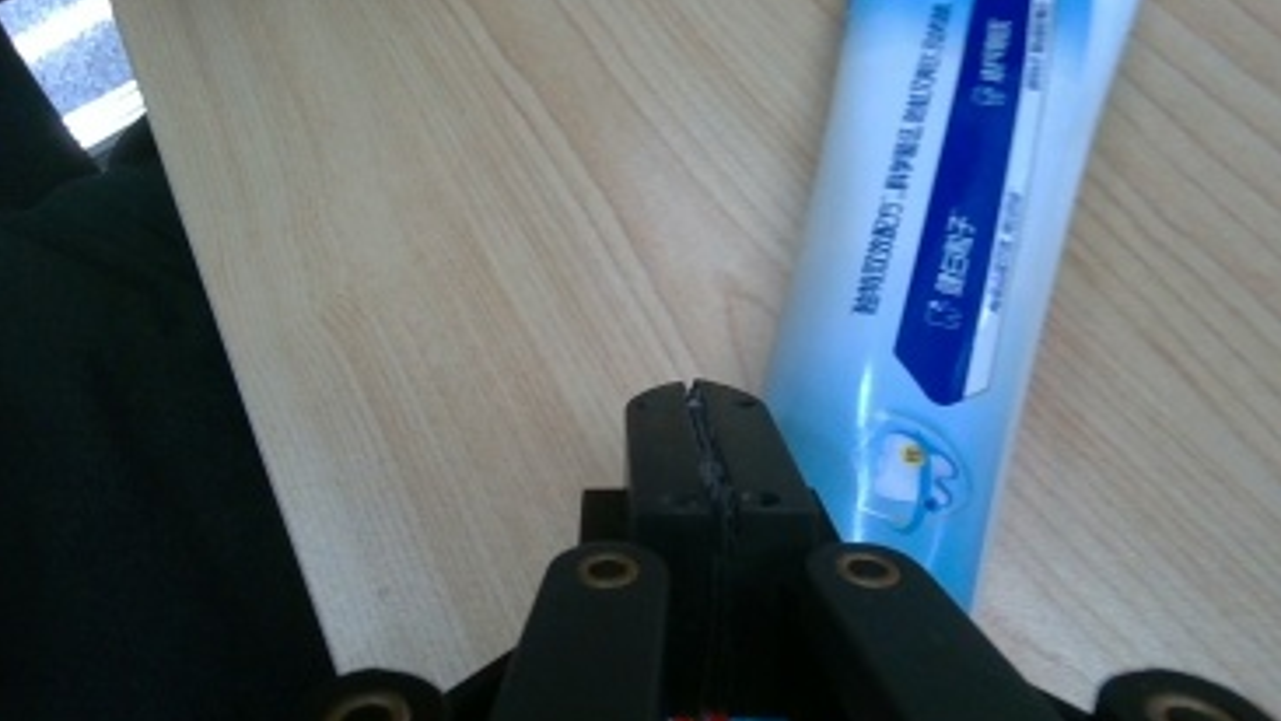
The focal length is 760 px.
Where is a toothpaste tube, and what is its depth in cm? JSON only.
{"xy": [978, 61], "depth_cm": 13.5}
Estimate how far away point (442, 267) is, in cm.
16.7
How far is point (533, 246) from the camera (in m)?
0.165
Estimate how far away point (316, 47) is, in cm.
19.9
